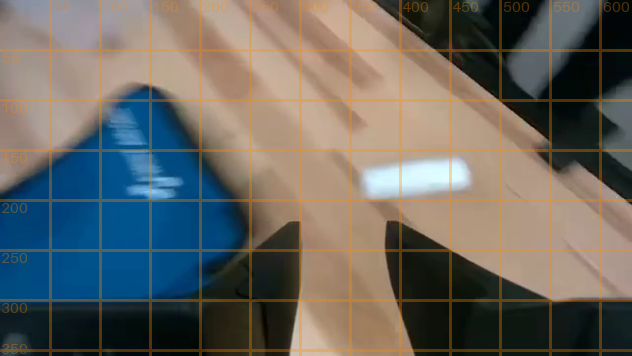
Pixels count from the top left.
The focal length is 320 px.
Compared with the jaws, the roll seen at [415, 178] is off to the right.
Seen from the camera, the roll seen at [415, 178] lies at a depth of 24.3 centimetres.
